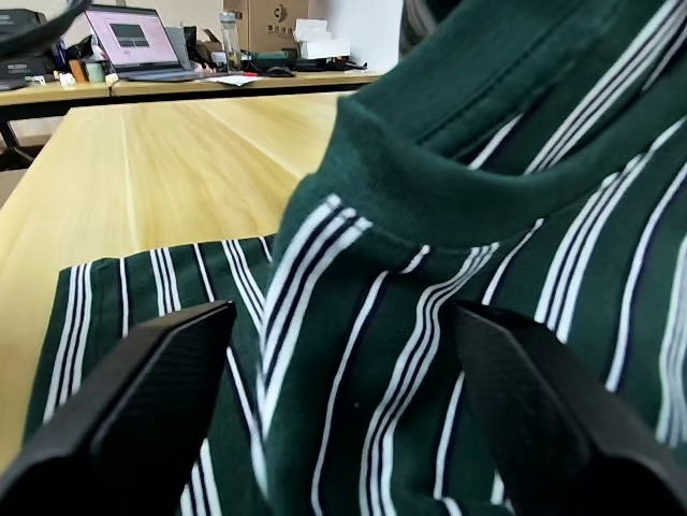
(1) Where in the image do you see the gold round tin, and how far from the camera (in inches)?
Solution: Not in this picture.
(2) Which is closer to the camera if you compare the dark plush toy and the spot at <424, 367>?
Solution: Not in frame.
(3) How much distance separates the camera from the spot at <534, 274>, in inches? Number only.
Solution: 4.2
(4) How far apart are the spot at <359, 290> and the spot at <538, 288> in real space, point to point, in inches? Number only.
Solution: 2.4
